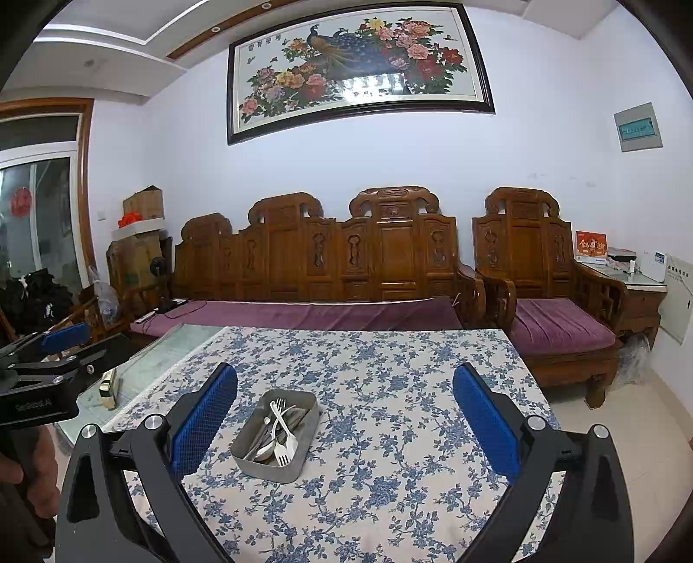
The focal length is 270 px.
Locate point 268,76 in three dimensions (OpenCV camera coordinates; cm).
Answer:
(-54.7, -154.2, 138.2)

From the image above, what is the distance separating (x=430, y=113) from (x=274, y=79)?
109.9 centimetres

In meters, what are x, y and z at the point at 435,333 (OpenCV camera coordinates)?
(0.303, 0.138, 0.857)

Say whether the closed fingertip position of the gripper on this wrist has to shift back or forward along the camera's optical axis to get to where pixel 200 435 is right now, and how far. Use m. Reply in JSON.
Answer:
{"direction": "back", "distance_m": 0.054}

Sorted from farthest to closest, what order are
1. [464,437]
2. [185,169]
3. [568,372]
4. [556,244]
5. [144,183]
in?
[144,183] → [185,169] → [556,244] → [568,372] → [464,437]

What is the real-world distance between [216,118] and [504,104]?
205.3 cm

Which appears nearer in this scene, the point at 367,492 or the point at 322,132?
the point at 367,492

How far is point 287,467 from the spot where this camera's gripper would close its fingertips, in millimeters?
350

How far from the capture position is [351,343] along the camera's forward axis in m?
0.852

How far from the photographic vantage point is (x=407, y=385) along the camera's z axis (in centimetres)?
61.5

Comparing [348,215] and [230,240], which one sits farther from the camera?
[230,240]

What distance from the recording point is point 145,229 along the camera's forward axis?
1668 millimetres

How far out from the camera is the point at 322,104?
1.398m

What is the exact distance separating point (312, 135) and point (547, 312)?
1708 mm

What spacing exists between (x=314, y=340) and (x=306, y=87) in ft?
5.246

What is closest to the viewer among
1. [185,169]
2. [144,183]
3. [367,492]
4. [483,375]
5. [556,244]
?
[367,492]

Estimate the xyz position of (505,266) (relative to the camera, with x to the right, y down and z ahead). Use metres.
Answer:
(0.933, -0.148, 1.351)

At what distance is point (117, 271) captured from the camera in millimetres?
1546

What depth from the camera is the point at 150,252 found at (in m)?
1.740

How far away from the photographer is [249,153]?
5.285 feet

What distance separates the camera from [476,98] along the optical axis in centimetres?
116.3

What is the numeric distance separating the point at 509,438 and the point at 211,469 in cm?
53.3

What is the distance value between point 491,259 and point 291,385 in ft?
4.242

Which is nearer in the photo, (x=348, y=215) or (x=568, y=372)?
(x=568, y=372)

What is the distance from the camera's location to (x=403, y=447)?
43.2cm

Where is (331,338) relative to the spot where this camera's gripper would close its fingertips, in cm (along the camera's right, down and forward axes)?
(-4.7, 12.0, 77.1)

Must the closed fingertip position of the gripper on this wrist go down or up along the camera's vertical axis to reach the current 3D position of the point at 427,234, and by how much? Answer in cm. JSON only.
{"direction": "up", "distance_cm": 36.7}
